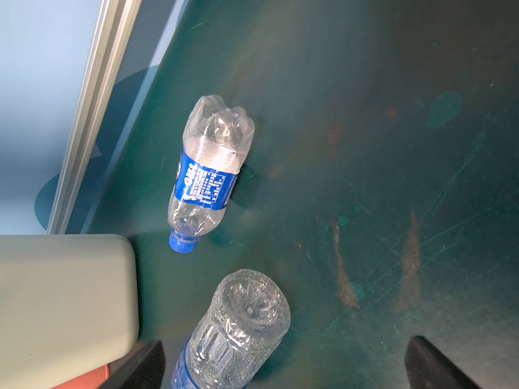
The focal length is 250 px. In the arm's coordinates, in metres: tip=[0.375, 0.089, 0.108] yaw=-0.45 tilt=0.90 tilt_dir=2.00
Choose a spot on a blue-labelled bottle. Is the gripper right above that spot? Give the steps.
Blue-labelled bottle: pixel (219, 127)
Spot straight below the gripper: (378, 296)
Offset right in the image ≈ -0.109 m
Offset up in the image ≈ 0.117 m
Image right, in the arm's axes = (cos(yaw), sin(yaw)) = (cos(-0.45), sin(-0.45)) = (0.900, -0.435)
Image up, in the arm's axes = (-sin(yaw), cos(yaw)) = (0.435, 0.900)
Move = offset right * image right + offset up * image up = -0.109 * (0.900, -0.435) + 0.117 * (0.435, 0.900) = (-0.047, 0.153) m
New position = tip + move = (0.375, 0.089) + (-0.047, 0.153) = (0.328, 0.242) m
Length of the move = sqrt((-0.047)^2 + 0.153^2) = 0.160 m
Lined up (within 0.02 m)? 0.160 >= 0.02, so no
